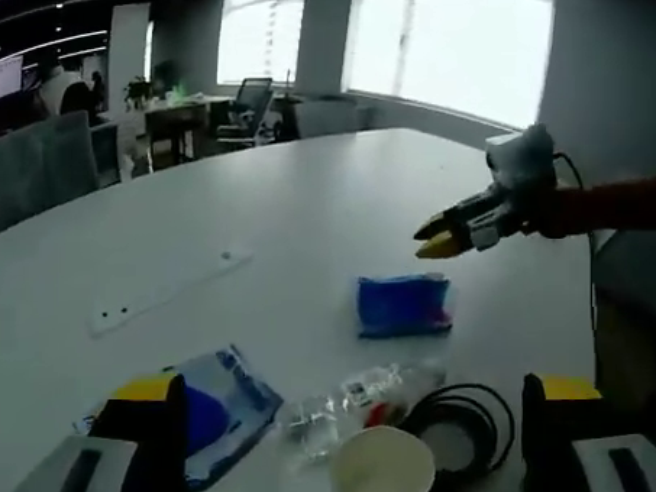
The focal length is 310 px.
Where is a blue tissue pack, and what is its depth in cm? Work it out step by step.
Pixel: (398, 307)
Edge pixels: (358, 309), (444, 303)
Span in the image = √((444 - 358)² + (309 - 303)²) = 86 px
Physical span ≈ 12.1 cm
Depth = focal length · physical span / span in the image = 310 · 12.1 / 86 = 43.6 cm
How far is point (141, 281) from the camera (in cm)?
39.5
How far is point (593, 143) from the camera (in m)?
1.46
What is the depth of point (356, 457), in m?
0.18
